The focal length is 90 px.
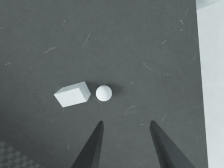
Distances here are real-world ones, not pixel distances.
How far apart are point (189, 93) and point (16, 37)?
0.396 m

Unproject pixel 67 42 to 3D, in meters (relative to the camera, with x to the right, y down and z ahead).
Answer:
(-0.086, -0.082, 0.200)

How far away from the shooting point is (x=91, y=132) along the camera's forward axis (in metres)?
0.307

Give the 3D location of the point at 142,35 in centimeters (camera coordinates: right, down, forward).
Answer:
(5.8, -9.2, 18.2)

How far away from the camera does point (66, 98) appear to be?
0.704 ft

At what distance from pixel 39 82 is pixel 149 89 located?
269 mm

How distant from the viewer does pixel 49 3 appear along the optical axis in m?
0.178

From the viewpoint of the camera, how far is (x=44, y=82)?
243mm

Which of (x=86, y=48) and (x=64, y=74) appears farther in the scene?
(x=64, y=74)

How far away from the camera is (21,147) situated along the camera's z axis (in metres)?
0.369

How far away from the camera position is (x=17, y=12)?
7.43 inches

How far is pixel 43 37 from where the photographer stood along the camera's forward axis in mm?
201

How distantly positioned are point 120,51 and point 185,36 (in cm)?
12.4

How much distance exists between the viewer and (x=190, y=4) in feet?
0.515

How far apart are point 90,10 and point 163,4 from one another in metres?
0.123
